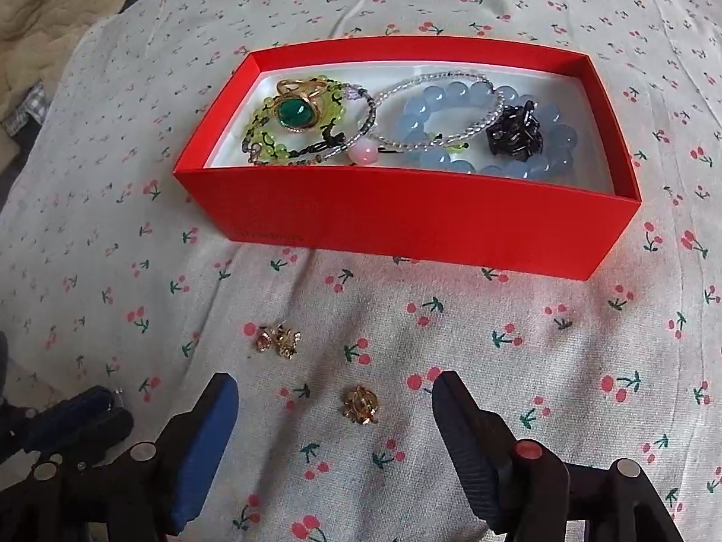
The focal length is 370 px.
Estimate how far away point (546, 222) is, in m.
0.11
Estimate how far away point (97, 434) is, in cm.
13.5
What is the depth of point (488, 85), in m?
0.13
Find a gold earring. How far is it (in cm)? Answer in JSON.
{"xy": [361, 406], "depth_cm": 13.7}
